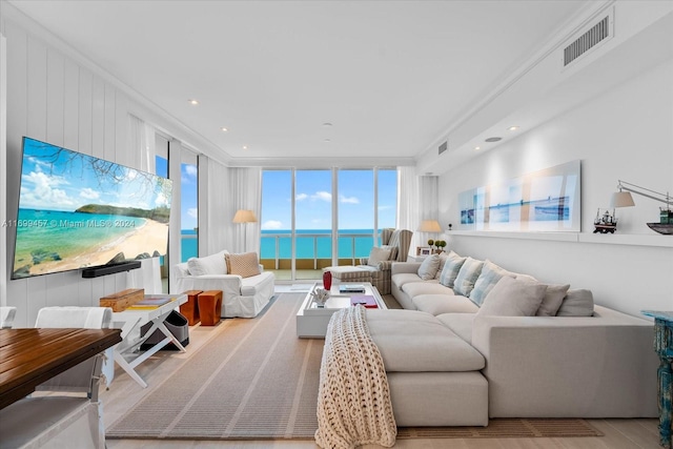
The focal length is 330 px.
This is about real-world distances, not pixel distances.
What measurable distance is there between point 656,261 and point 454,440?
69.4 inches

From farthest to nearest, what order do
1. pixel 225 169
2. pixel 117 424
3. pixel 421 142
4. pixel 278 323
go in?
pixel 225 169
pixel 421 142
pixel 278 323
pixel 117 424

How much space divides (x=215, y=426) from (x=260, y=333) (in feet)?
5.94

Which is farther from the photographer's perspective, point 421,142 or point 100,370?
point 421,142

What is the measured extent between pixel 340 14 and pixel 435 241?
4.69 metres

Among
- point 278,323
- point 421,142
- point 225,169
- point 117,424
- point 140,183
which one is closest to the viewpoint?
point 117,424

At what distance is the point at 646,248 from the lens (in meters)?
2.26

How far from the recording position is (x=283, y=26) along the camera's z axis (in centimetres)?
239

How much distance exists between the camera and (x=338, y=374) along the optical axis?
197 cm

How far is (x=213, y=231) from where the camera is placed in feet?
20.6

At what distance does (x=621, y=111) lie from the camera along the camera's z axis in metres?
2.46

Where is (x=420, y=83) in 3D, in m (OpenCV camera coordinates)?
(0.84, -1.41, 3.33)

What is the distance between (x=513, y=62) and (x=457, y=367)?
8.44 ft

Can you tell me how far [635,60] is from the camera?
2102mm

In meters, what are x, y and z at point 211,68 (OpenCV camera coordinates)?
(-1.13, -1.41, 3.01)

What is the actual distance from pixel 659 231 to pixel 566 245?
105 cm

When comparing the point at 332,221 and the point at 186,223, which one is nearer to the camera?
the point at 186,223

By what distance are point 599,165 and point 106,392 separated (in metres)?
4.23

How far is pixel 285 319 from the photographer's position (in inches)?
176

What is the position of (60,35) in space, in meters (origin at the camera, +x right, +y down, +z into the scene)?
(-2.10, -1.44, 2.53)

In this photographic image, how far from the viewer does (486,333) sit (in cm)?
212

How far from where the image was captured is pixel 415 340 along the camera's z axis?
221 centimetres

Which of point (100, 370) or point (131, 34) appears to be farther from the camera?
point (131, 34)
